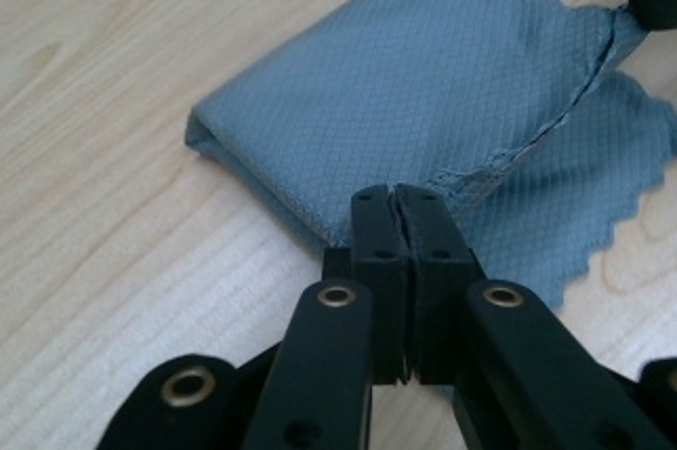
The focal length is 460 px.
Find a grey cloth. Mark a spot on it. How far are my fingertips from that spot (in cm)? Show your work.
Where the fingertips would meet: at (386, 228), depth ≈ 11.4 cm
Grey cloth: at (446, 89), depth ≈ 15.0 cm
Forward = object depth − fingertip depth = 15.0 − 11.4 = 3.6 cm
Right of the fingertips ≈ 2.3 cm
Down from the fingertips ≈ -4.3 cm
Straight-line distance = √(forward² + right² + down²) = √(3.6² + 2.3² + (-4.3)²) = 6.1 cm
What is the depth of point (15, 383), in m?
0.129
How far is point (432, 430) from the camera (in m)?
0.116
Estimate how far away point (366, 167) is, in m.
0.130
